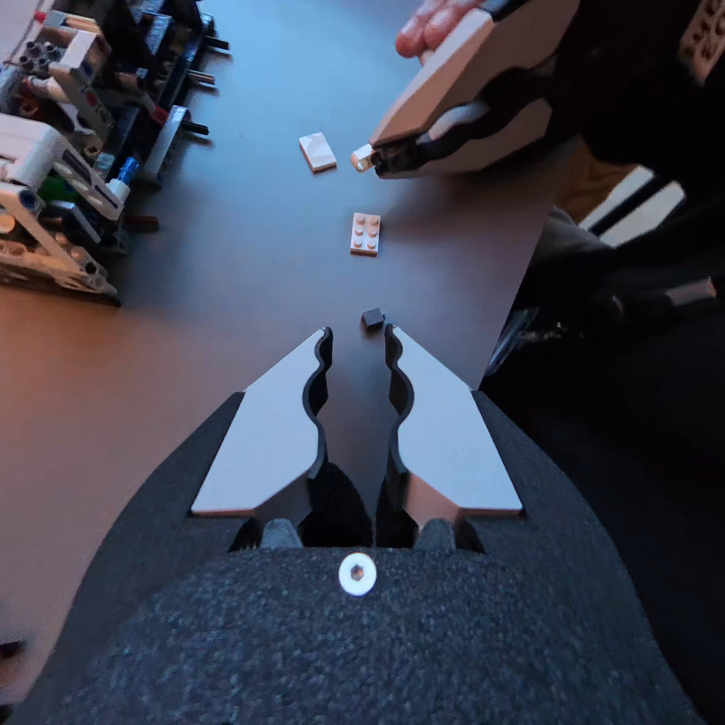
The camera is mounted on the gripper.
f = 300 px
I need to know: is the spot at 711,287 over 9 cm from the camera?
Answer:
Yes
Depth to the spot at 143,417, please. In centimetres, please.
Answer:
Approximately 14.6 cm
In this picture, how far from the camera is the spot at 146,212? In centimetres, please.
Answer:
Approximately 17.2 cm
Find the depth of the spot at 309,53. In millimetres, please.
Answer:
Approximately 212 mm
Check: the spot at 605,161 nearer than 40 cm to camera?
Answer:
Yes
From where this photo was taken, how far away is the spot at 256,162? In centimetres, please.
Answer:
Approximately 18.7 cm
